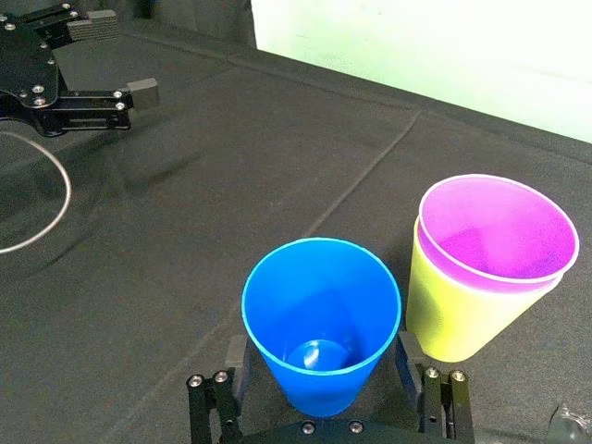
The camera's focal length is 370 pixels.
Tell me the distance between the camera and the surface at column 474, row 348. 192 millimetres
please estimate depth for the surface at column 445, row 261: 146 millimetres
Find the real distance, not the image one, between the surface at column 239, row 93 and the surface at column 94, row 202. 217 millimetres
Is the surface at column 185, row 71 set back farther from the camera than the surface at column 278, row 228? Yes
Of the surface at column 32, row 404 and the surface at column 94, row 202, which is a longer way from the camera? The surface at column 94, row 202
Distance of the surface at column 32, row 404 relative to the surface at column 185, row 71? 427 millimetres
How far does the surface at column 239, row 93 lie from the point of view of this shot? 442 millimetres
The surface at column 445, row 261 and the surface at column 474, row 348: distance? 76 millimetres
